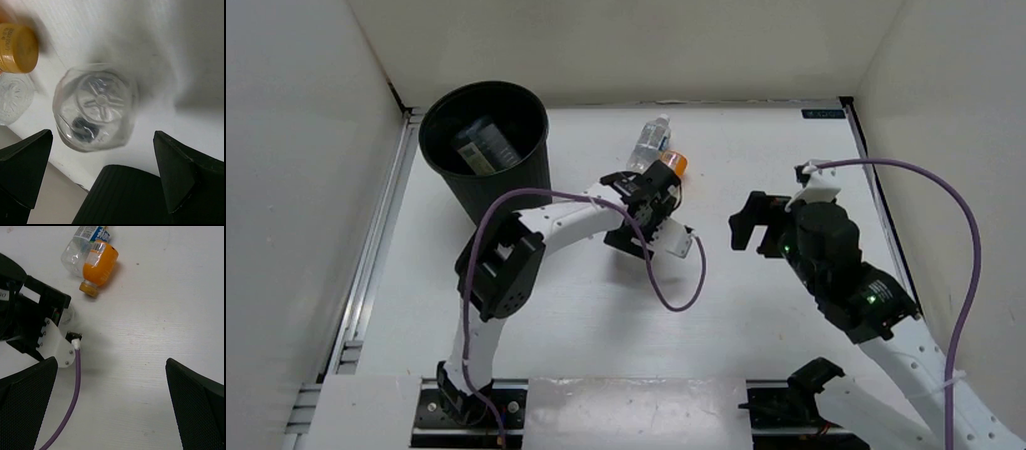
which is nearer, the spot at pixel (219, 432) or the spot at pixel (85, 359)
spot at pixel (219, 432)

Does the gap between the lens and the spot at pixel (148, 314) exceed 27 centimetres?
yes

What's the distance from my viewpoint to the spot at pixel (155, 403)? I need it in cm. Digits only.
35.2

distance camera the spot at pixel (204, 366)
I need it in cm. Digits only.
34.6

Which is farther away in this picture, the spot at pixel (12, 379) or the spot at pixel (119, 381)?
spot at pixel (119, 381)

How long would a straight line from the spot at pixel (12, 379) to the spot at pixel (155, 403) be? I need it in cm. Digits only.
30.7

Between the spot at pixel (148, 314) and the spot at pixel (119, 381), what's the distance? I need it in cm. Digits only.
15.9

